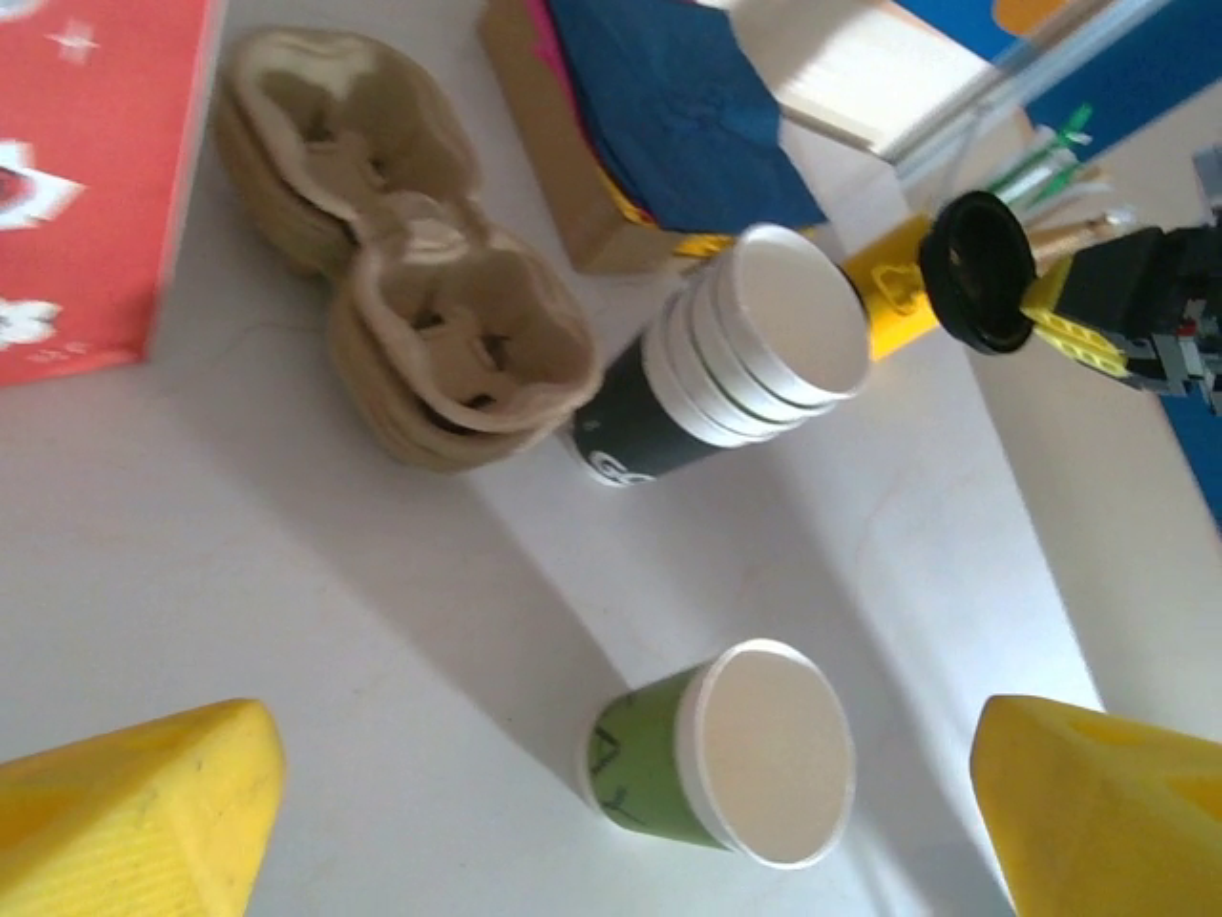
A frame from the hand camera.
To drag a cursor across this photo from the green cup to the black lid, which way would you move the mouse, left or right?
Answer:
right
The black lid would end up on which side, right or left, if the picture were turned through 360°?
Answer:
right
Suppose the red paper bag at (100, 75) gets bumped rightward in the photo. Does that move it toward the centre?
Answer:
yes
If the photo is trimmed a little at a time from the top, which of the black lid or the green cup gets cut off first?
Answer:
the black lid
